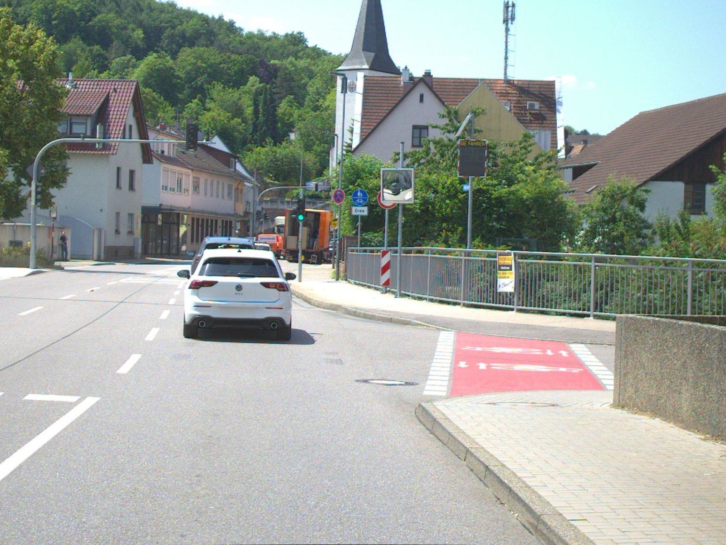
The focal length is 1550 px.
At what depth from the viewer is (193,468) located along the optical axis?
10.6 m

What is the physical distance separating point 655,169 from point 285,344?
5171 cm

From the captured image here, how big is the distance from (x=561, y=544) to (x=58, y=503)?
3.00 metres

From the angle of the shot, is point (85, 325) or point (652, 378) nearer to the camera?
point (652, 378)

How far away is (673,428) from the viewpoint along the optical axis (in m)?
12.9

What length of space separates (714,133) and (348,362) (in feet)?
180

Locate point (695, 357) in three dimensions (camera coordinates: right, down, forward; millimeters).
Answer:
(2744, 697, 12893)

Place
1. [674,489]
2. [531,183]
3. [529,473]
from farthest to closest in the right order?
[531,183] > [529,473] > [674,489]

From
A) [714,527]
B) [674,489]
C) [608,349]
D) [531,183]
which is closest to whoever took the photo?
[714,527]

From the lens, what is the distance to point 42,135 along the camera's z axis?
212 ft

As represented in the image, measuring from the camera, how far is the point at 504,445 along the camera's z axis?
11.6 metres

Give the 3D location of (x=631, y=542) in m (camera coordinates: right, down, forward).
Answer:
(1.32, 1.31, 7.67)

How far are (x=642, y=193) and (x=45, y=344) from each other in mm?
43673

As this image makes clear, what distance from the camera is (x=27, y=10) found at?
215ft

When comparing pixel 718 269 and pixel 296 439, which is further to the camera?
pixel 718 269

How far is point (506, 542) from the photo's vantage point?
327 inches

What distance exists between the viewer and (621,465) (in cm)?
1056

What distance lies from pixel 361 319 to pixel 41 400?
17.0 metres

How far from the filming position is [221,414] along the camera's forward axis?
1420 cm

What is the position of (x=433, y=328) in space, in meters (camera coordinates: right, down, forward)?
(1.32, 1.04, 29.15)

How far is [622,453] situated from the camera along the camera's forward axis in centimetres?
1122

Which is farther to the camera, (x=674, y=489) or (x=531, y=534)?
(x=674, y=489)

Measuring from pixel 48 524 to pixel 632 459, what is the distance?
4265 mm
